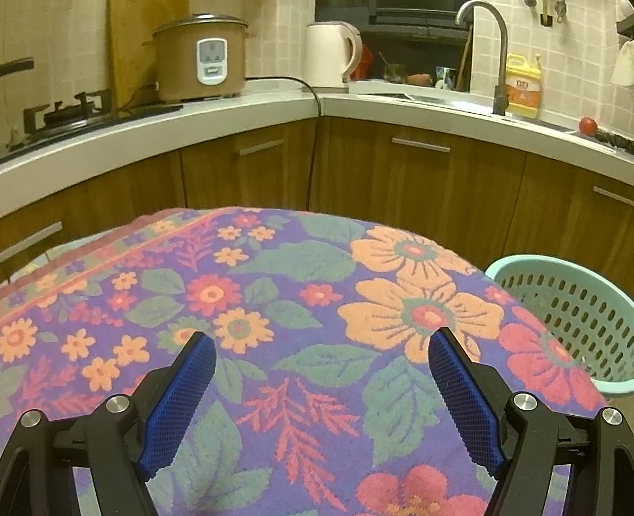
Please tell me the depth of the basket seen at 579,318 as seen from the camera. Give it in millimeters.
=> 404 mm
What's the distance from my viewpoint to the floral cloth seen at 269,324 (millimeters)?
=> 235 mm
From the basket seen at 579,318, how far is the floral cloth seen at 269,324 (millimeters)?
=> 482 mm
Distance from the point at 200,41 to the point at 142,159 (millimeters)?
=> 460 mm
